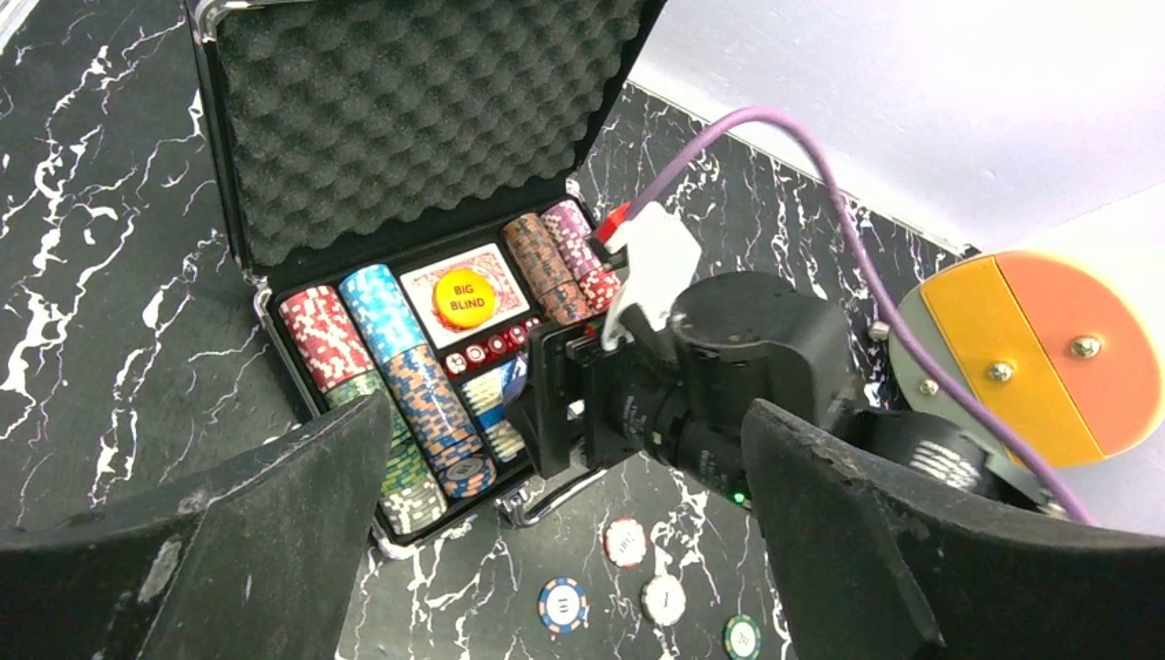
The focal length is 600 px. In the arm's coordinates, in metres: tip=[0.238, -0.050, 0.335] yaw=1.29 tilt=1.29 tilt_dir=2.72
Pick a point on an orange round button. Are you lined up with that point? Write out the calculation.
Orange round button: pixel (463, 292)
Where the gripper would land if lowered straight down: (356, 511)
Error right in the picture ~ 0.054 m
Error up in the picture ~ 0.166 m
Picture right, in the arm's axes = (cos(yaw), sin(yaw)) = (cos(1.29), sin(1.29)) = (0.277, 0.961)
Picture up, in the arm's axes = (-sin(yaw), cos(yaw)) = (-0.961, 0.277)
Move = error right * picture right + error up * picture up = 0.054 * (0.277, 0.961) + 0.166 * (-0.961, 0.277) = (-0.145, 0.098) m
Target = tip + move = (0.238, -0.050) + (-0.145, 0.098) = (0.093, 0.048) m
Distance to move = sqrt((-0.145)**2 + 0.098**2) = 0.175 m
Lined up (within 0.02 m)? 0.175 >= 0.02, so no
